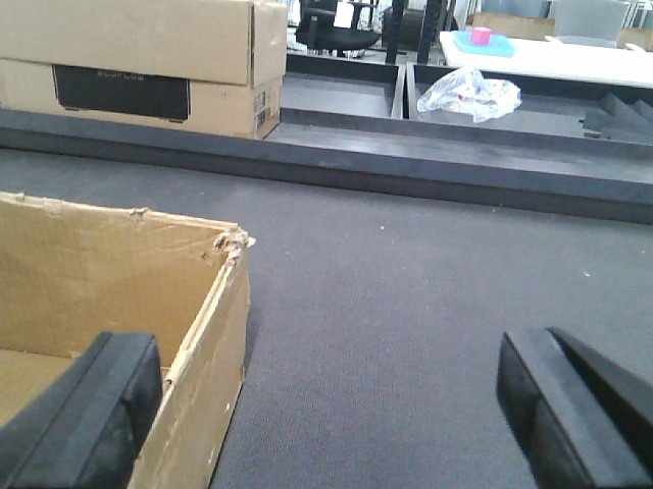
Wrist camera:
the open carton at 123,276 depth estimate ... 471mm
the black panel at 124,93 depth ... 903mm
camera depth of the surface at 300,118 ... 1187mm
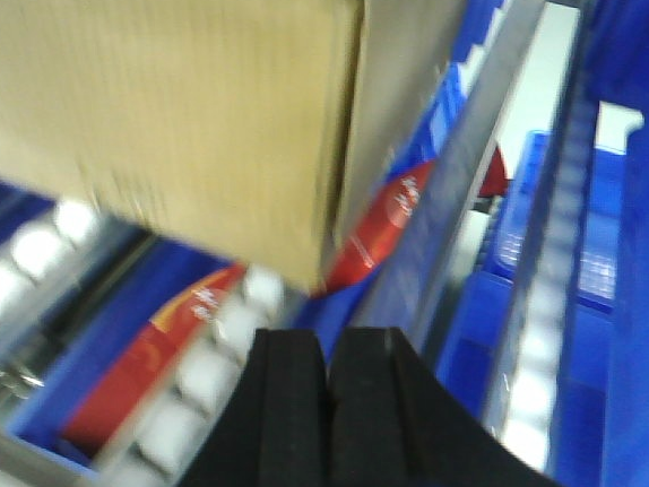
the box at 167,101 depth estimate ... 262mm
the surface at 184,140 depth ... 279mm
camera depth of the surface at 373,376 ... 98mm
